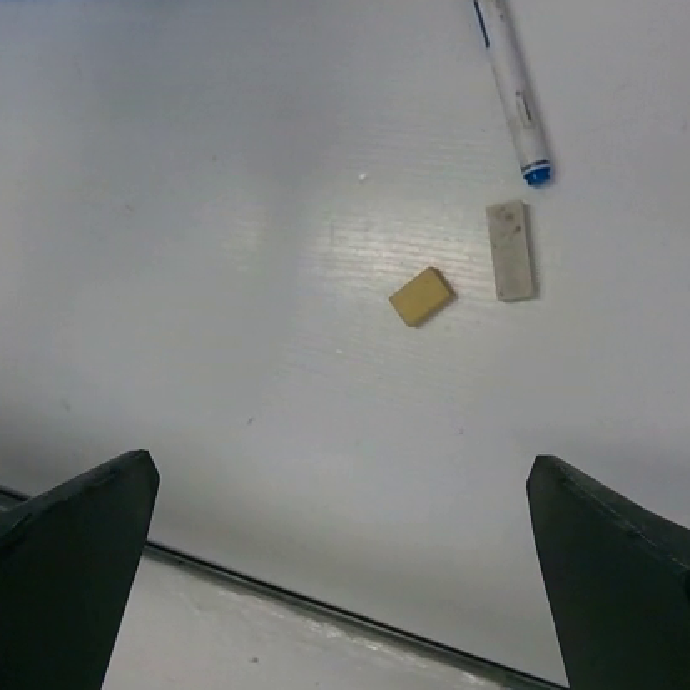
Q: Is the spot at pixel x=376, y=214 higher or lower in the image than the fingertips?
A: The spot at pixel x=376, y=214 is higher in the image.
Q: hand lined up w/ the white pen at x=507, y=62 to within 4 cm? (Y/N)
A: N
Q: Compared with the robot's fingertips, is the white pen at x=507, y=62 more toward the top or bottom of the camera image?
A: The white pen at x=507, y=62 is closer to the top edge than the robot's fingertips.
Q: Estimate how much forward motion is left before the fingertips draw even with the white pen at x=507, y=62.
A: Around 11.2 in to go.
